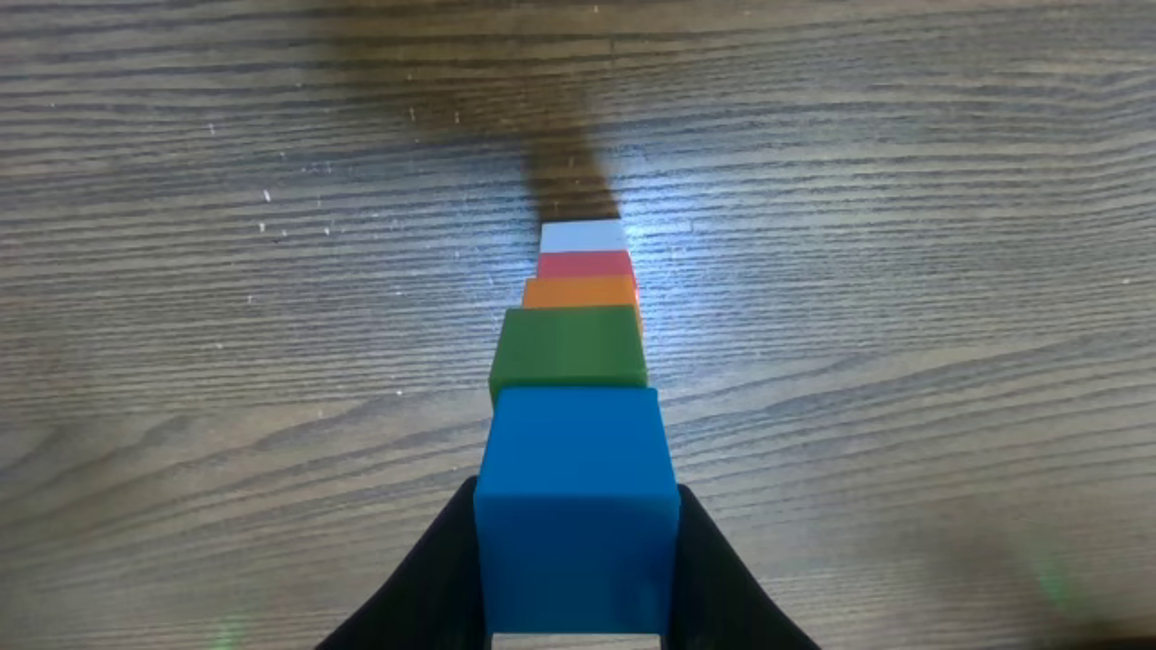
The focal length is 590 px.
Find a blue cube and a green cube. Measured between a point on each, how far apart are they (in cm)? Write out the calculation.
Blue cube: pixel (575, 495), depth ≈ 7.6 cm
Green cube: pixel (571, 345), depth ≈ 10.8 cm
Offset across the image ≈ 1.9 cm
Depth offset = 10.8 − 7.6 = 3.2 cm
Straight-line distance = √(offset across the image² + depth offset²) = √(1.9² + 3.2²) = 3.7 cm
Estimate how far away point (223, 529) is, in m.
0.25
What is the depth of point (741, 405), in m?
0.23
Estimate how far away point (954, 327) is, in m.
0.21
